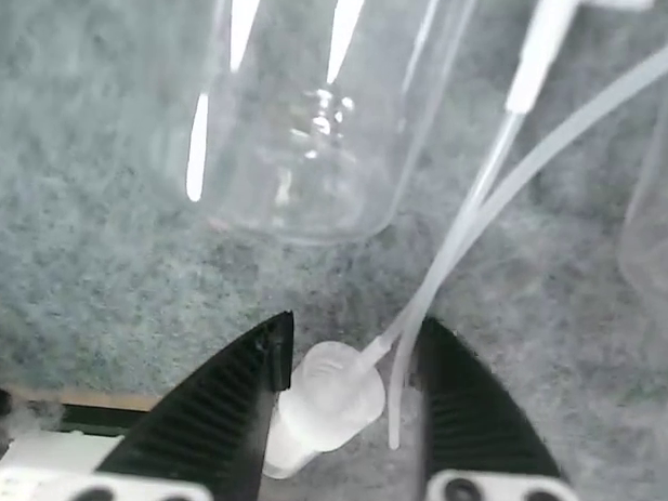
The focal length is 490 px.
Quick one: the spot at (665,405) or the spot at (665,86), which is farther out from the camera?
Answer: the spot at (665,405)
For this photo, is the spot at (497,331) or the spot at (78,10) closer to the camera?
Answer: the spot at (78,10)
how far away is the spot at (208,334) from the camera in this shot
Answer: 13.2 cm
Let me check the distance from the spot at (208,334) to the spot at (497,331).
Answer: 7.5 cm
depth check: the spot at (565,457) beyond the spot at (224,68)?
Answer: yes
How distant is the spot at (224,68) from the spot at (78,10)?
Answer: 2.7 cm
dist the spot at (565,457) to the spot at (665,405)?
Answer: 3.3 cm
